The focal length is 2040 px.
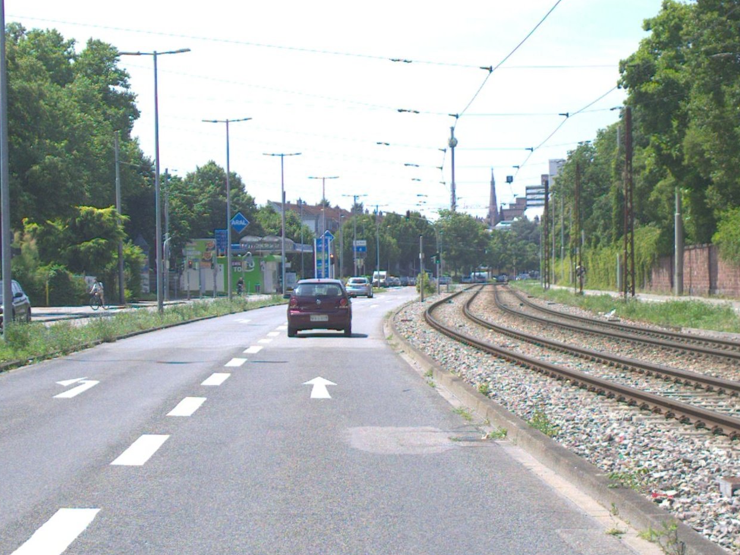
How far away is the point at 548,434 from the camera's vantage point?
18.0 m

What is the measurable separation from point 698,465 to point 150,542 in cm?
491

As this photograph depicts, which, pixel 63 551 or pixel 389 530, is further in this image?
pixel 389 530

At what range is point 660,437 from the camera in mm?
17683

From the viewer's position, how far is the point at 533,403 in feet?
74.3

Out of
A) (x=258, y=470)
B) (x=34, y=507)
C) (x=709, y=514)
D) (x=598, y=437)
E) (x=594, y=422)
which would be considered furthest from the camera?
(x=594, y=422)

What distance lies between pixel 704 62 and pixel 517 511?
62172 mm

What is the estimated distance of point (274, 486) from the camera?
14.9 metres

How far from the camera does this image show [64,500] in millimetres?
13552

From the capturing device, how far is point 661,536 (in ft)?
38.2

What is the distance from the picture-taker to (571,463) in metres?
15.7

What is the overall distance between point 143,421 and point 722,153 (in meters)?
54.4

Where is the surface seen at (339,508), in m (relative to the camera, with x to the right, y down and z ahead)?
(-0.20, 1.52, 13.43)

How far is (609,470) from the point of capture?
14.9 meters

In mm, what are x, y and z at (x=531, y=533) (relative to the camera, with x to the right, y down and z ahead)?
(957, 1506, 12052)

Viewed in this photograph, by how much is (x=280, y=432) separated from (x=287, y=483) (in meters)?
5.21

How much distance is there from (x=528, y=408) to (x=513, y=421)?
6.36 feet

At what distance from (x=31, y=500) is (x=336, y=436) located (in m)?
6.01

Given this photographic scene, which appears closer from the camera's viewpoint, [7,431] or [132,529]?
[132,529]

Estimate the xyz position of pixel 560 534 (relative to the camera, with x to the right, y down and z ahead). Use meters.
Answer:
(1.12, 1.50, 12.00)

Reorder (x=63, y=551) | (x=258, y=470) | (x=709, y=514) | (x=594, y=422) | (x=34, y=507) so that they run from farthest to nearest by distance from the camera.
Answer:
(x=594, y=422) > (x=258, y=470) > (x=34, y=507) > (x=709, y=514) > (x=63, y=551)

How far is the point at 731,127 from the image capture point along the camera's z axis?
73.5m

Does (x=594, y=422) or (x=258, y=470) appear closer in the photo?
(x=258, y=470)
